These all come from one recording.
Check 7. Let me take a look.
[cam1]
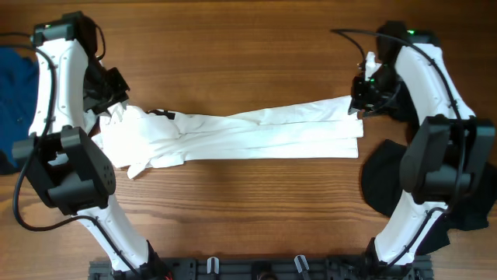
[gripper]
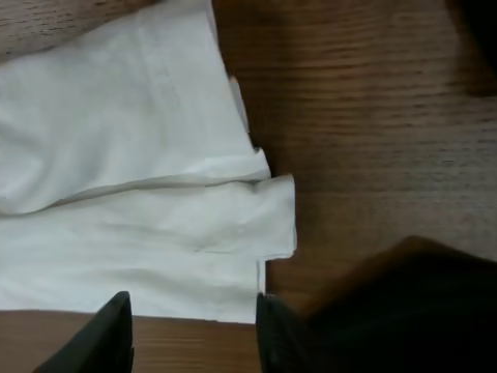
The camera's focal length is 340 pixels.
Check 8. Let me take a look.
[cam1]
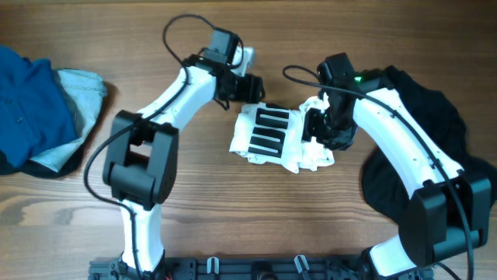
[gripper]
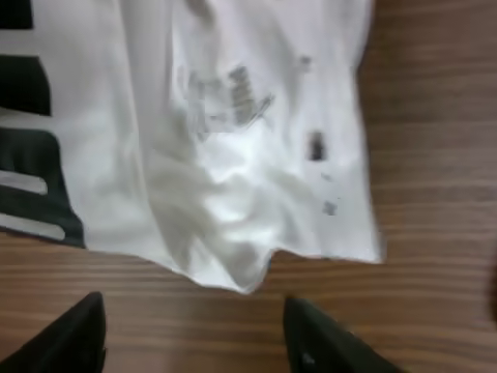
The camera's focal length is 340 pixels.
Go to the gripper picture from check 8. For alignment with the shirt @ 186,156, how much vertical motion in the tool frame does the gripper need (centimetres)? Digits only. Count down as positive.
-1.7
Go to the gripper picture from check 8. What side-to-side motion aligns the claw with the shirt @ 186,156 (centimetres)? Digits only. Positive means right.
-0.8
